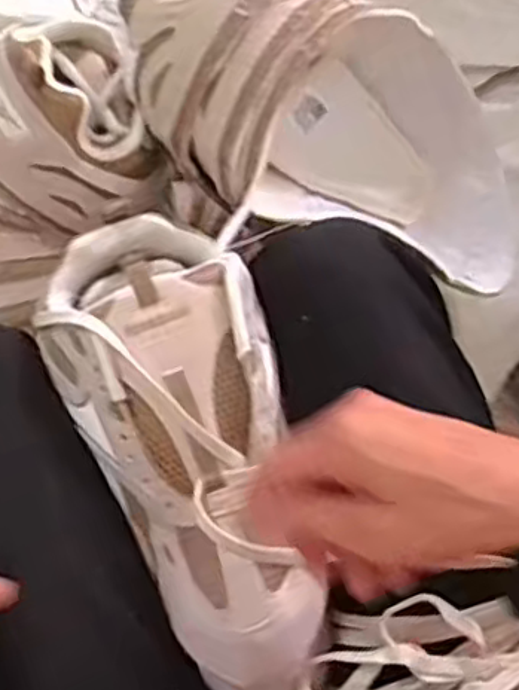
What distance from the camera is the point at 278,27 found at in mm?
469

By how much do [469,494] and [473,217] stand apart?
331mm

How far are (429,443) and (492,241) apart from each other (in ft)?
1.053

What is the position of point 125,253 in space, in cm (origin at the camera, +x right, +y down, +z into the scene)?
(-7.6, -5.2, 47.6)

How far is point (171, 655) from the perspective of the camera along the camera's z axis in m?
0.441

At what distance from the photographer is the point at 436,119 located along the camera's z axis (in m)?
0.565

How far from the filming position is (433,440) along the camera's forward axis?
322mm

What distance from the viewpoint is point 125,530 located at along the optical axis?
1.472ft

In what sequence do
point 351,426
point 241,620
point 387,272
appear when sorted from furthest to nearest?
1. point 387,272
2. point 241,620
3. point 351,426

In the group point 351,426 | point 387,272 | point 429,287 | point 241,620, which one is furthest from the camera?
point 429,287

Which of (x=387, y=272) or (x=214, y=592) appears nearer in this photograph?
(x=214, y=592)

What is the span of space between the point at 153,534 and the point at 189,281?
0.134m

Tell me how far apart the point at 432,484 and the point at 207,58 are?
0.280 m

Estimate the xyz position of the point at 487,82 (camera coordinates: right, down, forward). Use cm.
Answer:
(24.8, -28.8, 93.9)

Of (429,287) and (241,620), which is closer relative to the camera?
(241,620)

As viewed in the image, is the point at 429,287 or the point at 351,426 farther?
the point at 429,287

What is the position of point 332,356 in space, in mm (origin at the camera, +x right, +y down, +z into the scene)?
(38, 6, 458)

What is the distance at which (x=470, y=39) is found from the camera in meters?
0.920

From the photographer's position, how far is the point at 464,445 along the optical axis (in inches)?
12.69

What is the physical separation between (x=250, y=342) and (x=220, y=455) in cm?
5.9

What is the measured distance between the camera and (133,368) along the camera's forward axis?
42.4 cm

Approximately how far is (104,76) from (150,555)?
0.295 m

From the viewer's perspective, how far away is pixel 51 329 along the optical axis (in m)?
0.448
